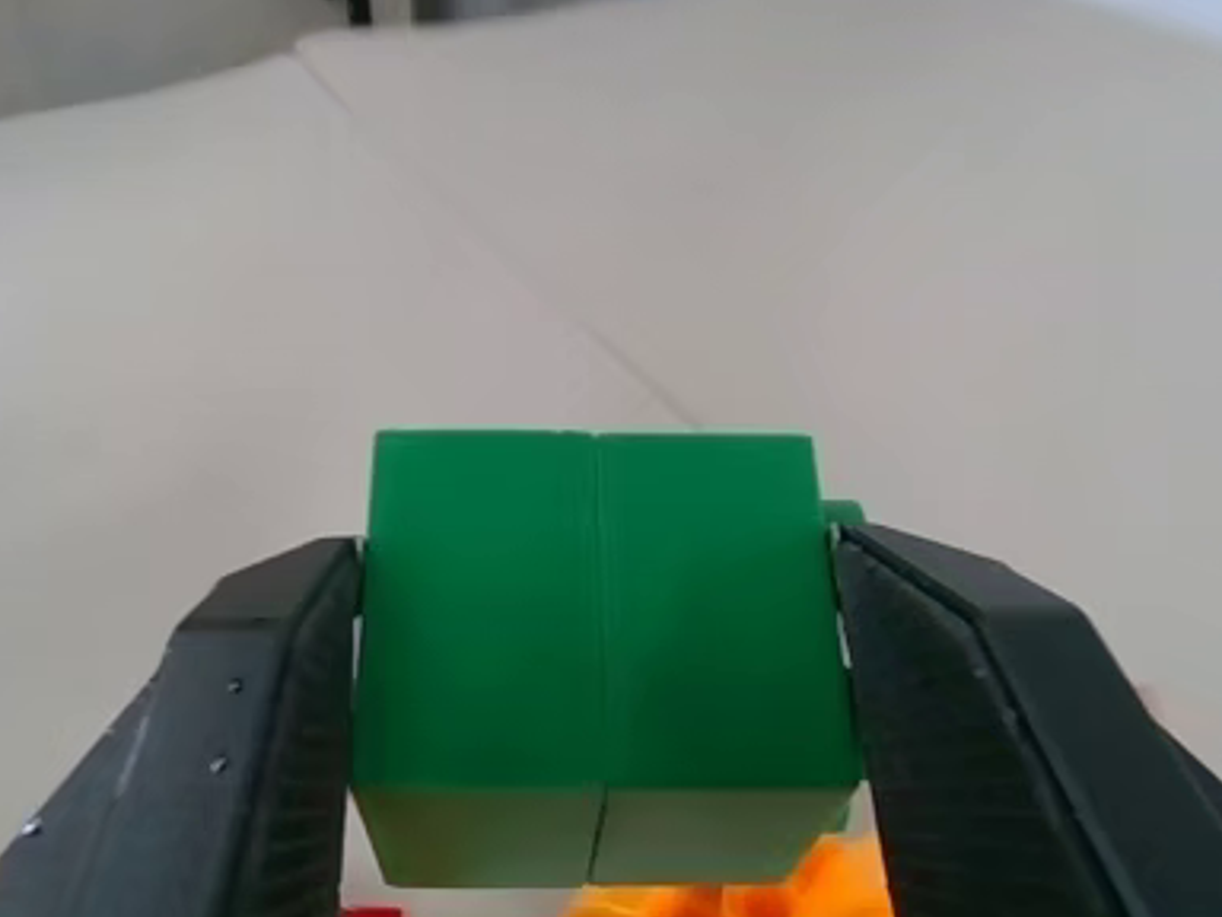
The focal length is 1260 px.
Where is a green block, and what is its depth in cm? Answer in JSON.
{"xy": [475, 714], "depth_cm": 9.3}
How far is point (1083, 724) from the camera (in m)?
0.067
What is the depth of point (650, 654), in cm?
9.5
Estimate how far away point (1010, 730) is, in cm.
6.7
